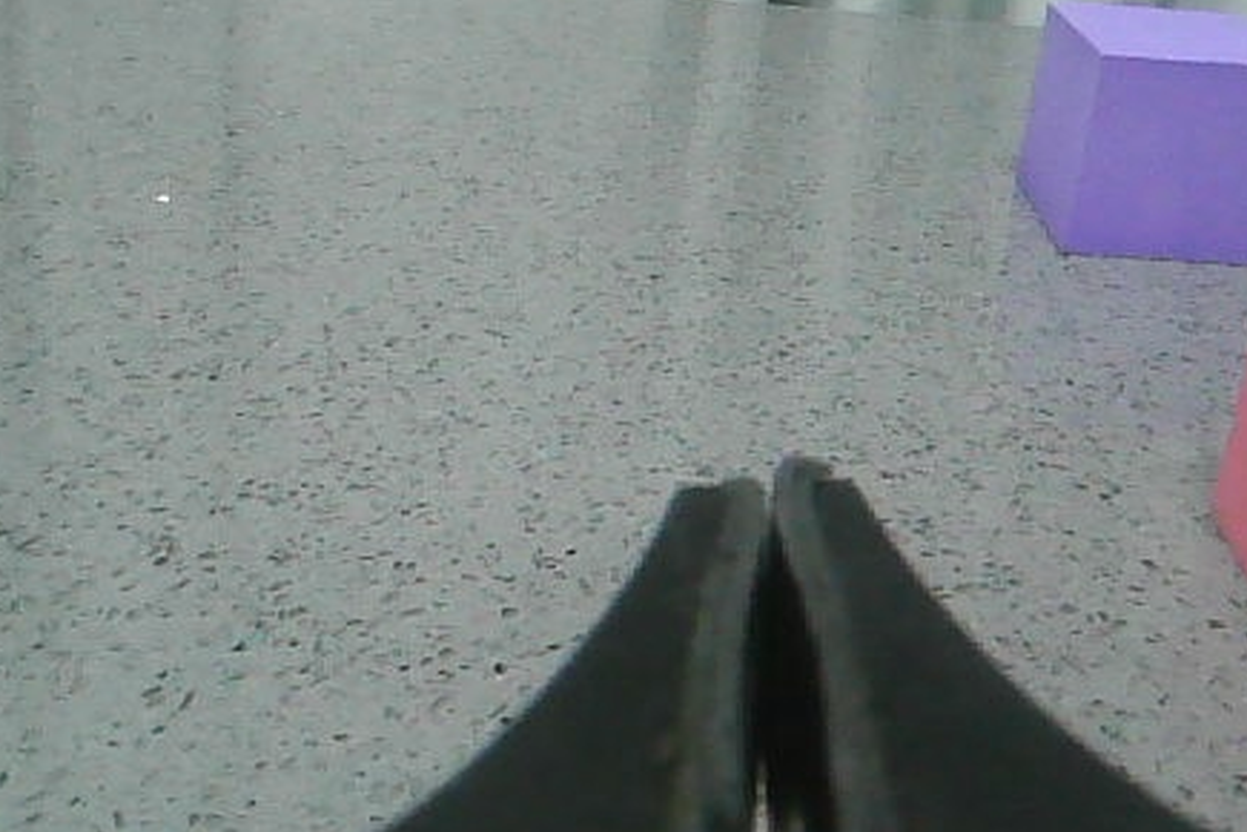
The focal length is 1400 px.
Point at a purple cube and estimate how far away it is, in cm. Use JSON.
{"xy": [1165, 124], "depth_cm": 38.8}
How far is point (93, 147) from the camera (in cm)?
41.1
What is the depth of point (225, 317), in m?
0.325
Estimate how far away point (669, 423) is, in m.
0.299
